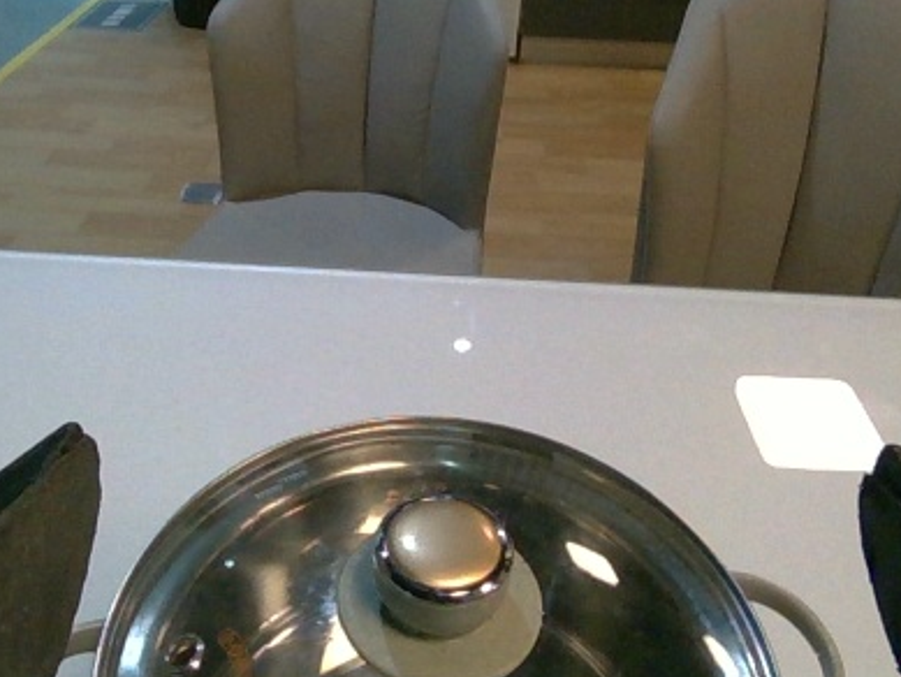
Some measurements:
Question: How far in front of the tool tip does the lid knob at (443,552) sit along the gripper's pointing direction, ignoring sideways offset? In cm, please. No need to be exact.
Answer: 14 cm from the fingertips.

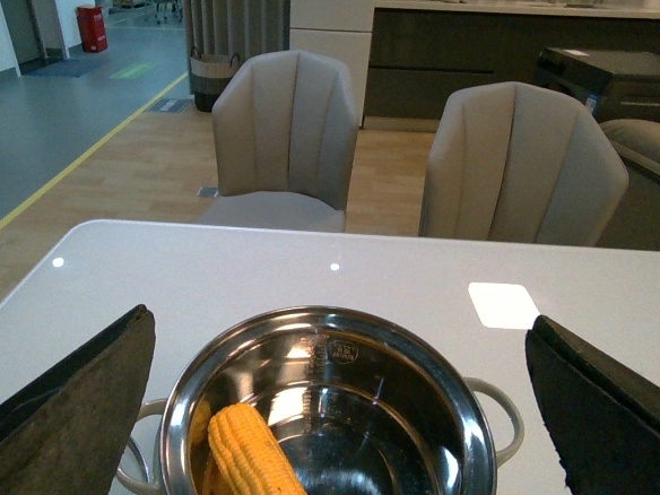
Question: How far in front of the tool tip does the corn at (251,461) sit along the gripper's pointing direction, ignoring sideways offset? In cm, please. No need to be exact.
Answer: 12 cm from the fingertips.

